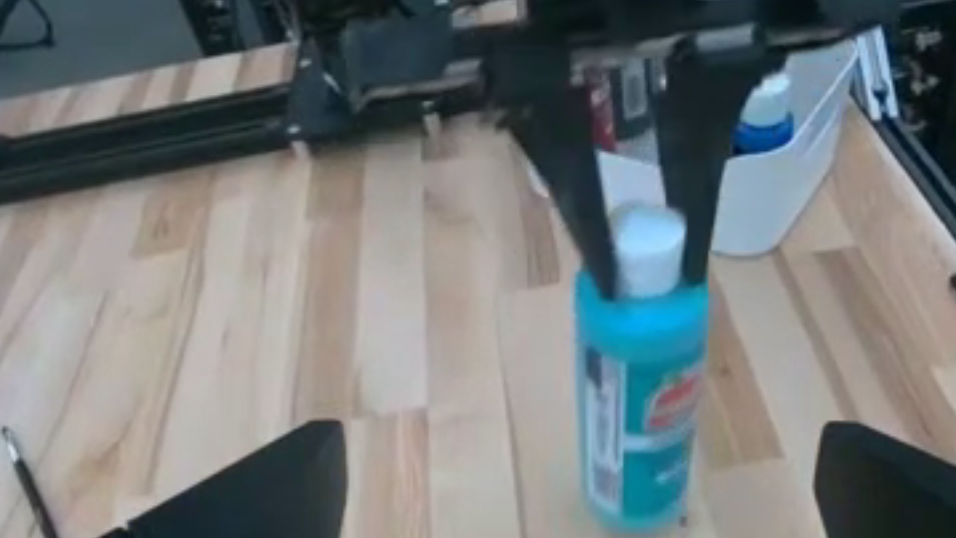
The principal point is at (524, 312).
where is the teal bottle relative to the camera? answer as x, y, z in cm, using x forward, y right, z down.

(29.9, 4.2, 0.6)

